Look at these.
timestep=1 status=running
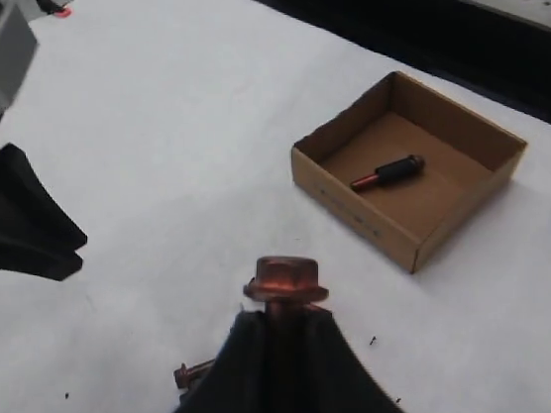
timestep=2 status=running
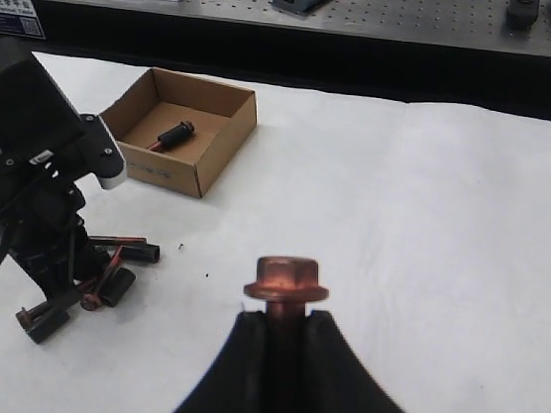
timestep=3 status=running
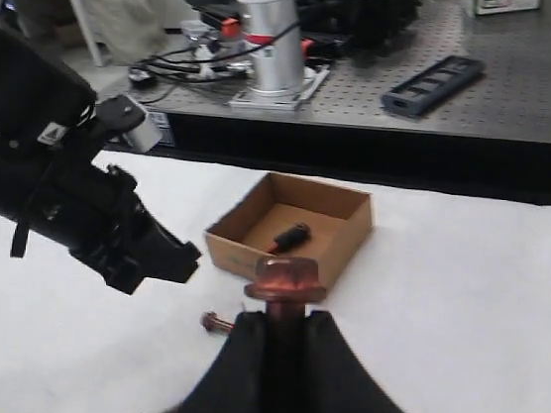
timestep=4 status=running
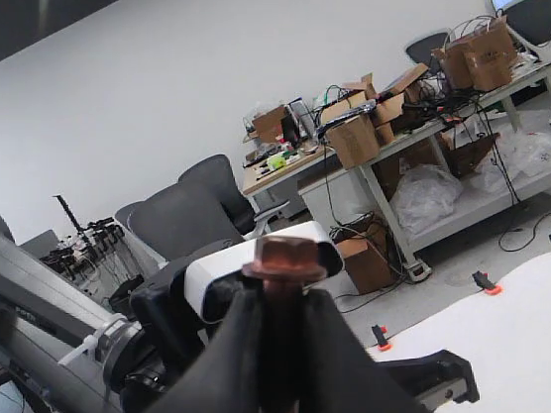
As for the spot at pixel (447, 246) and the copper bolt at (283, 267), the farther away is the spot at pixel (447, 246).
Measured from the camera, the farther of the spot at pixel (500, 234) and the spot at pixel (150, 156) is the spot at pixel (150, 156).
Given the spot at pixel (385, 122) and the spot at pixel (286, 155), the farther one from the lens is the spot at pixel (286, 155).
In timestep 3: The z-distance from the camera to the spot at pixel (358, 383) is 84 mm.
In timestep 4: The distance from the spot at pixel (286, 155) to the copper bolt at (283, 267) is 3036 mm.
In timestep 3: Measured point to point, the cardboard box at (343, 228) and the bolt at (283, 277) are 437 mm apart.
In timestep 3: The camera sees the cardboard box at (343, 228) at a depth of 539 mm.
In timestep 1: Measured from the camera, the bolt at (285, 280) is 112 mm away.
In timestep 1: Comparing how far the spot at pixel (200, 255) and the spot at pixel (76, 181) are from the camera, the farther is the spot at pixel (76, 181).
